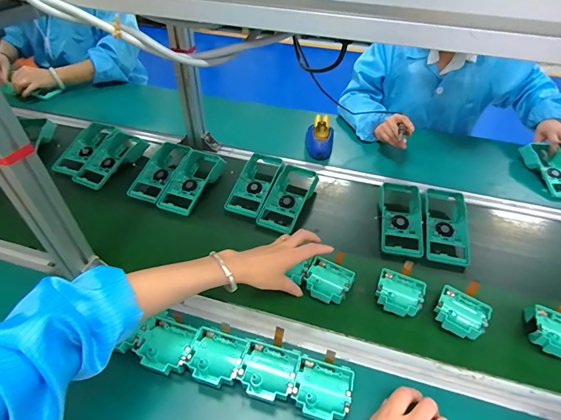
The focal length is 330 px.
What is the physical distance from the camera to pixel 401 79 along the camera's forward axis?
3.302 feet

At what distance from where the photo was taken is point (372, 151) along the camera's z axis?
0.941 meters

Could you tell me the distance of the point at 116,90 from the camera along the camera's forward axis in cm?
121.4

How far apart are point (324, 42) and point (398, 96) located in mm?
1495

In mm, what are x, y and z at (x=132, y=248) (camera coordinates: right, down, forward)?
(-323, 84, 732)

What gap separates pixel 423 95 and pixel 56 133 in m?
1.069

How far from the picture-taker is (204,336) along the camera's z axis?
0.478 meters

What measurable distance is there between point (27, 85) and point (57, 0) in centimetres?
98.5

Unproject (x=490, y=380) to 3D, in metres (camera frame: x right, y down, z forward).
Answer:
(0.306, 0.248, 0.481)

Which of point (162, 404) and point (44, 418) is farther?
point (162, 404)

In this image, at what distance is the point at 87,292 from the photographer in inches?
13.89

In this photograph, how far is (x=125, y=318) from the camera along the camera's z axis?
14.33 inches

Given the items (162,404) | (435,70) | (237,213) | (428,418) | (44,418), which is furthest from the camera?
(435,70)

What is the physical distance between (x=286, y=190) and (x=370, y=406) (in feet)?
1.545

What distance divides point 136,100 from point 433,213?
1.063 m

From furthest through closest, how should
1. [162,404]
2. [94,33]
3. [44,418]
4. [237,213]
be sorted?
1. [94,33]
2. [237,213]
3. [162,404]
4. [44,418]

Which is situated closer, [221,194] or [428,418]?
[428,418]

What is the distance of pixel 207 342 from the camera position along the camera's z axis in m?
0.471

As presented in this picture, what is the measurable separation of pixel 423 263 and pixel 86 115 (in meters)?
1.135

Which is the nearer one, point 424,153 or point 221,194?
point 221,194

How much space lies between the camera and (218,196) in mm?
759

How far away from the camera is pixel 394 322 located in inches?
22.14

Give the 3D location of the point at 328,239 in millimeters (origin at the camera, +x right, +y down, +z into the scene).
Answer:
(102, 62, 703)
